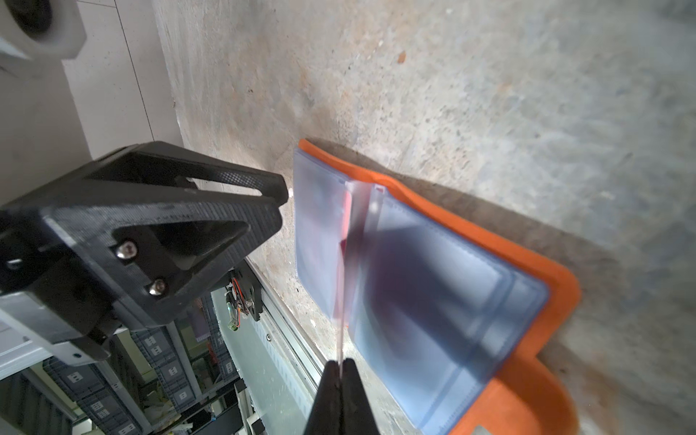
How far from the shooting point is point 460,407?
0.096m

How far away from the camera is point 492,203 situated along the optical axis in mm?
81

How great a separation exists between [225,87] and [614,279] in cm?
28.8

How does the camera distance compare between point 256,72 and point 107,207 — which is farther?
point 256,72

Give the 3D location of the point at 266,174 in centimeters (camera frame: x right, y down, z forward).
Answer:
(-3.7, -3.0, 13.2)

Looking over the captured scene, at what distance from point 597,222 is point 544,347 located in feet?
0.135

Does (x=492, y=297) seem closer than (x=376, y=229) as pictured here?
Yes

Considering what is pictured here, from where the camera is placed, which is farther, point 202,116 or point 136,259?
point 202,116

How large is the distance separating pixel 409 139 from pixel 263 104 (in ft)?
0.444

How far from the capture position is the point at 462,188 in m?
0.087

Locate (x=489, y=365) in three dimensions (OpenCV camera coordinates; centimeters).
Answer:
(5.2, 4.2, 8.2)

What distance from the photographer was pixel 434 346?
0.326 ft

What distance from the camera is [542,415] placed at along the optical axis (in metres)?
0.076

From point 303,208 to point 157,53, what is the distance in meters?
0.523

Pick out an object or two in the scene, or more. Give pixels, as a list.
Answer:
- clear sleeves (433, 282)
- red card (342, 301)

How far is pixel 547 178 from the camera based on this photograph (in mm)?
69

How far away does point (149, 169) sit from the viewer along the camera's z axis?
12.8cm

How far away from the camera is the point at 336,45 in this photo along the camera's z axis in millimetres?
115
